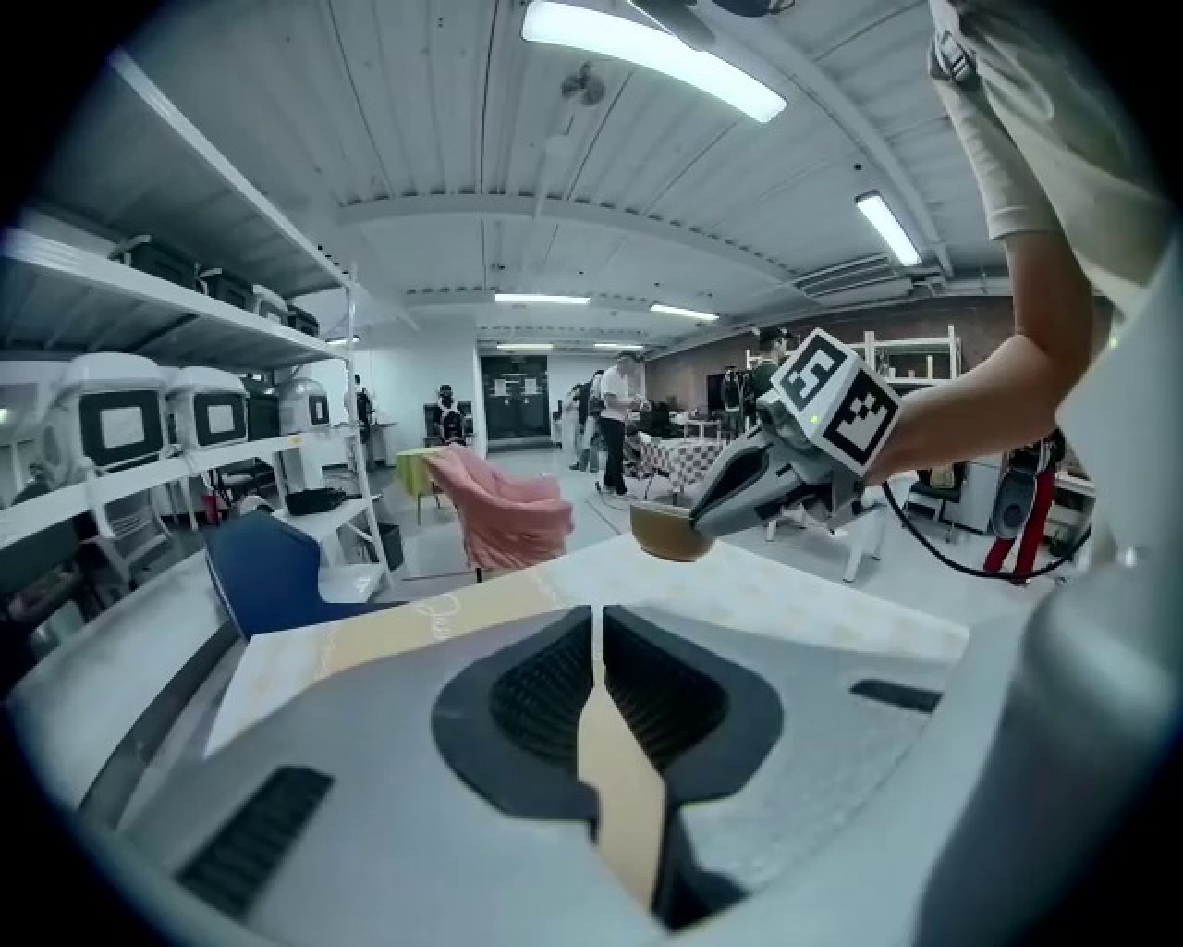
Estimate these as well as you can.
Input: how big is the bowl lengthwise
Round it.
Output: Roughly 8 cm at its longest.
